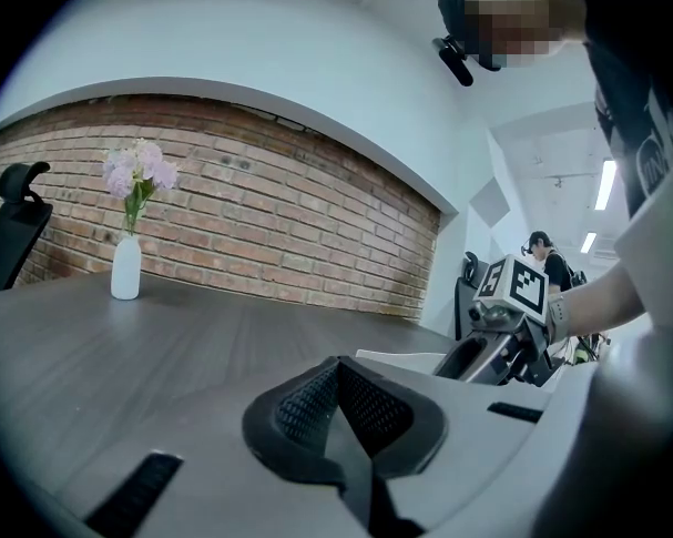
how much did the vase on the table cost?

can't tell from the photo

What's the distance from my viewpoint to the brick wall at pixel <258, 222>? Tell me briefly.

Maybe 54.0 cm.

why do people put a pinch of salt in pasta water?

it seasons the pasta from the inside as it cooks.

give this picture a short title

gripper's view of an office table

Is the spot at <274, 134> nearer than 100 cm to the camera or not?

yes

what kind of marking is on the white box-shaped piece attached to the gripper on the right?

black and white square marker codes

